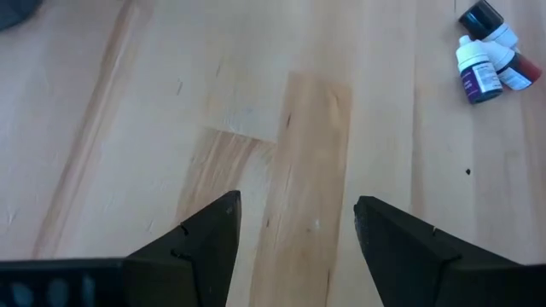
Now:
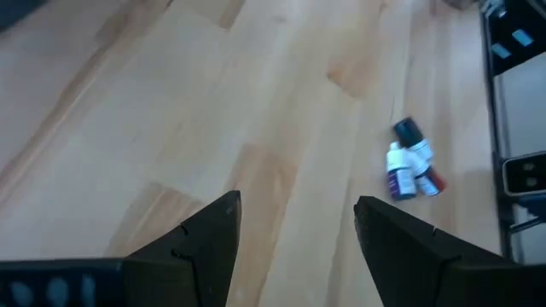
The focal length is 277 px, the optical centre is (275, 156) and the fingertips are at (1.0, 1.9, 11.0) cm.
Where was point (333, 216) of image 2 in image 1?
[402, 131]
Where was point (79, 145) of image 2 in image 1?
[131, 106]
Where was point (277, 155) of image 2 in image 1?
[327, 78]
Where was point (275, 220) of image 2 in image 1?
[338, 147]
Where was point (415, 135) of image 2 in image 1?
[490, 20]
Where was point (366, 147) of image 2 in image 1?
[430, 50]
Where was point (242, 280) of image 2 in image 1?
[318, 211]
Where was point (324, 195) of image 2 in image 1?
[388, 112]
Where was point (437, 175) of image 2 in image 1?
[526, 63]
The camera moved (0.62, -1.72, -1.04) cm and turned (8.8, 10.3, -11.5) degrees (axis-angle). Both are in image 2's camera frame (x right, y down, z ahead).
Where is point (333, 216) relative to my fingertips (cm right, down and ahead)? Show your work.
Match in image 1: (402, 131)
Lens distortion: small
With the camera's turn undone = (402, 131) rotated by (-8.8, -10.3, 11.5) degrees = (345, 193)
Parallax in y = 193 - 216 = -23 px
Pixels from centre = 193 - 156 = 37 px
Depth = (focal length * move down - pixels from centre * move ahead) / parallax = (277 * (-1.72) - 37 * (-1.04)) / (-23) = (-476.44 - (-38.48)) / (-23) = -437.96 / (-23) = 19.0 cm
Right of the camera = (x - centre x) * depth / focal length = (333 - 275) * 19.0 / 277 = 4.0 cm
Down from the camera = (y - centre y) * depth / focal length = (216 - 156) * 19.0 / 277 = 4.1 cm
Offset = (right, down, depth) - fingertips = (4.0, 4.1, 19.0) - (1.0, 1.9, 11.0) = (3.0, 2.2, 8.0) cm
Between the fingers? no
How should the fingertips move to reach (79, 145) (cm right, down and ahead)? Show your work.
Match in image 1: (131, 106)
Lens distortion: small
With the camera's turn undone = (131, 106) rotated by (-8.8, -10.3, 11.5) degrees = (76, 110)
Parallax in y = 110 - 145 = -35 px
Pixels from centre = 110 - 156 = -46 px
Depth = (focal length * move down - pixels from centre * move ahead) / parallax = (277 * (-1.72) - (-46) * (-1.04)) / (-35) = (-476.44 - 47.84) / (-35) = -524.28 / (-35) = 15.0 cm
Right of the camera = (x - centre x) * depth / focal length = (79 - 275) * 15.0 / 277 = -10.6 cm
Down from the camera = (y - centre y) * depth / focal length = (145 - 156) * 15.0 / 277 = -0.6 cm
Offset = (right, down, depth) - fingertips = (-10.6, -0.6, 15.0) - (1.0, 1.9, 11.0) = (-11.6, -2.5, 4.0) cm
Between the fingers? no
